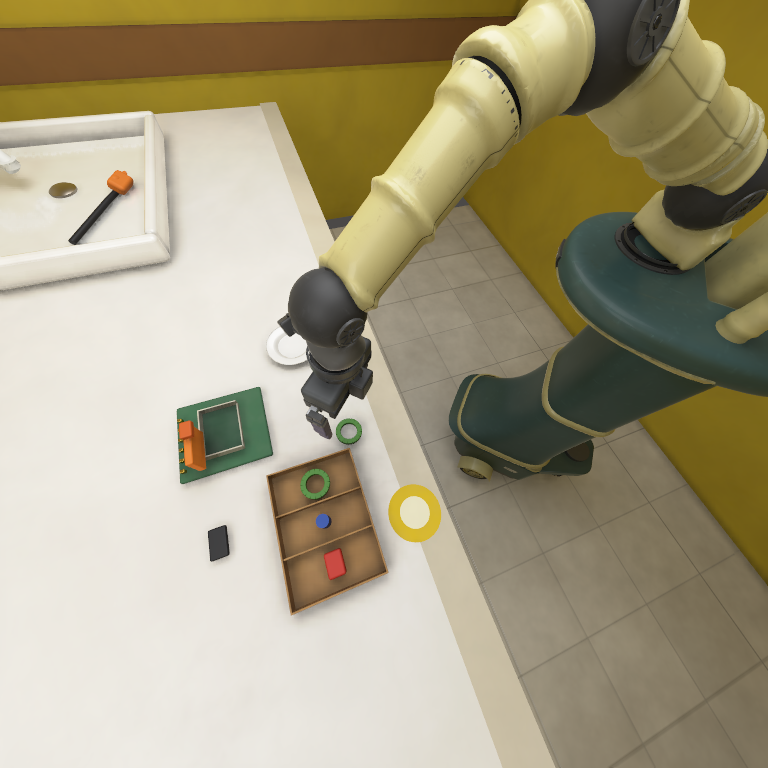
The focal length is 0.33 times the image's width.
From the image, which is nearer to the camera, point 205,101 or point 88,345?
point 88,345

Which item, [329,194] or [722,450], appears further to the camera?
[329,194]

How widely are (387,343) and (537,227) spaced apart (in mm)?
1199

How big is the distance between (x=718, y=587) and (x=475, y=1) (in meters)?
2.949

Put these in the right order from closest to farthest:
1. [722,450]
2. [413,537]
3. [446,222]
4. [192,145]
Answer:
1. [413,537]
2. [192,145]
3. [722,450]
4. [446,222]

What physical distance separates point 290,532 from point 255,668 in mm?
183

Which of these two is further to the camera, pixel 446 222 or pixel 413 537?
pixel 446 222

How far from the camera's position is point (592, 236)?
546 mm

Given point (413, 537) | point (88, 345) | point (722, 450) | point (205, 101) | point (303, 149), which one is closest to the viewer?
point (413, 537)

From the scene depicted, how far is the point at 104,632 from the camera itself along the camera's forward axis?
0.444m

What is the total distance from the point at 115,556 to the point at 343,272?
2.017 feet

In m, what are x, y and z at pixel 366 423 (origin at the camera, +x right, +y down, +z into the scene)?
(-0.037, 0.084, 0.621)

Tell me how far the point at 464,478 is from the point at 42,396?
139.1 centimetres

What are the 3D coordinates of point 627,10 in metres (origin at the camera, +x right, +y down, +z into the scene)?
(0.166, -0.255, 0.199)

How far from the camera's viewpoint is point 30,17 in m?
1.102

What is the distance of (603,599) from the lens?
117.6cm

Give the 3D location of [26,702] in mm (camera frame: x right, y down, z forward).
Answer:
(-498, 444, 405)

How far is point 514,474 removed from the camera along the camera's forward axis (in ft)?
4.107

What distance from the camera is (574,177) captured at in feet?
4.972

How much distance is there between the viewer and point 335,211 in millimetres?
2145

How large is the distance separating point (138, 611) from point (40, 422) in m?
0.431

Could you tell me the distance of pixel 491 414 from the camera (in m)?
1.134

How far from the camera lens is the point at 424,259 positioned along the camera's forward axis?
2.038 m
